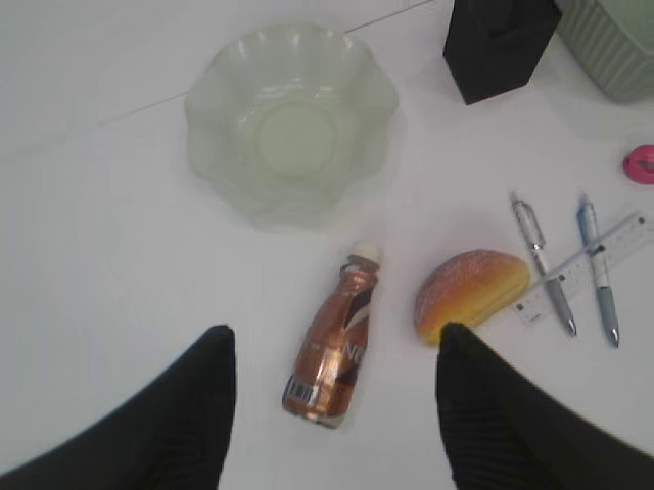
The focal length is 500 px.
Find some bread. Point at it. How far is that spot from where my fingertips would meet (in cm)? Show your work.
Where the fingertips would meet: pixel (337, 361), depth ≈ 12.0 cm
Bread: pixel (477, 283), depth ≈ 43.7 cm
Ahead = object depth − fingertip depth = 43.7 − 12.0 = 31.7 cm
Right of the fingertips ≈ 12.7 cm
Down from the fingertips ≈ 1.6 cm
Straight-line distance = √(ahead² + right² + down²) = √(31.7² + 12.7² + 1.6²) = 34.2 cm
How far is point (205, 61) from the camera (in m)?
0.59
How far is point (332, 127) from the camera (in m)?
0.55
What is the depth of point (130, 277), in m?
0.52
